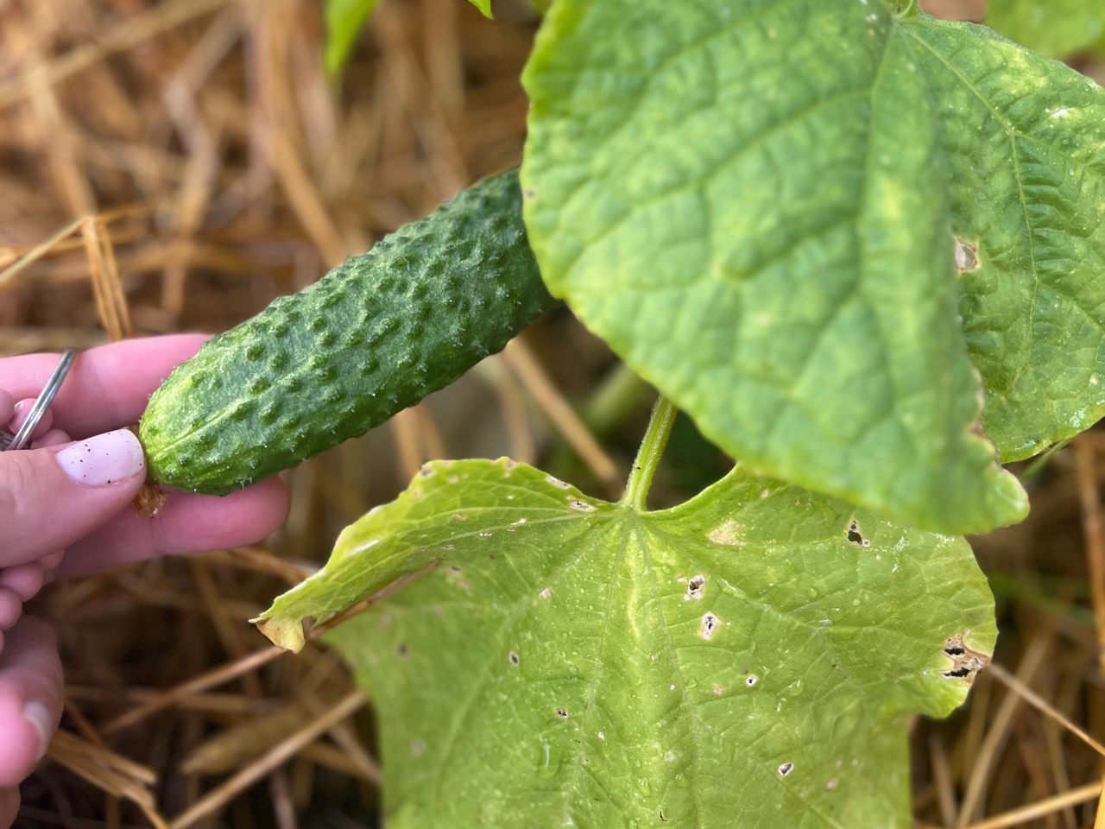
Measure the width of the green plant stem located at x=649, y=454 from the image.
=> approximately 0.004 m
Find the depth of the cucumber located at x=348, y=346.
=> approximately 0.231 m
